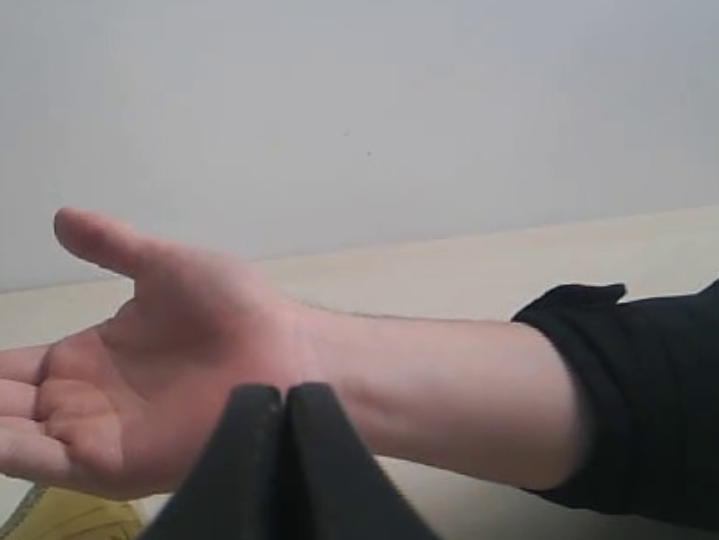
Is point [317, 120] more distant from the camera than 33 centimeters? (yes/no) Answer: yes
What is the distance between the camera and the black sleeve at [707, 392], in centimetres? Number only. If it isn't there, say "null". Answer: 32.1
